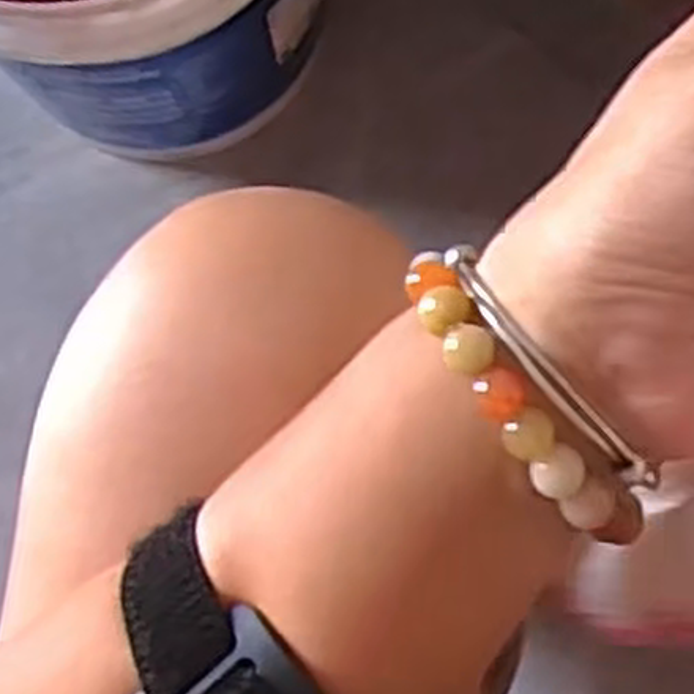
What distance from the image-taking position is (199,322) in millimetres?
297

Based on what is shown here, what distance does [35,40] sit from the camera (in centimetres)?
57.3

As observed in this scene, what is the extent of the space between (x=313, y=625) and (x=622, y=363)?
0.08 m

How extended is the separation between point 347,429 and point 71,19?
0.38 m

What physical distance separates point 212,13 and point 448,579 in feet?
1.37

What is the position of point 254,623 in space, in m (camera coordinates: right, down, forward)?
(-0.018, 0.055, 0.246)

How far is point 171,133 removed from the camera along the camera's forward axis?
2.445 feet

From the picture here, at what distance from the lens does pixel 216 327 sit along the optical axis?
0.972 feet

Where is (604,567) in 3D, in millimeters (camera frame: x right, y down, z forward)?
(66, 56, 310)

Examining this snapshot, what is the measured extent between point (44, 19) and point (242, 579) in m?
0.39

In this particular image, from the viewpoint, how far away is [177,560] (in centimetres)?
25.8

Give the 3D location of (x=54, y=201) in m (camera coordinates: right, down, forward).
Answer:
(-0.200, -0.101, 0.833)

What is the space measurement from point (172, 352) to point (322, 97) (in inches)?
22.76

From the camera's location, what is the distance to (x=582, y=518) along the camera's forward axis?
9.28 inches

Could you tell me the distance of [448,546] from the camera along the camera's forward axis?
23.6 centimetres

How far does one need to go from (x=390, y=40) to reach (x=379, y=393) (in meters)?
0.63

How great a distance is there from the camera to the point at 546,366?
22.8 centimetres

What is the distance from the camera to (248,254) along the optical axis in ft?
0.99
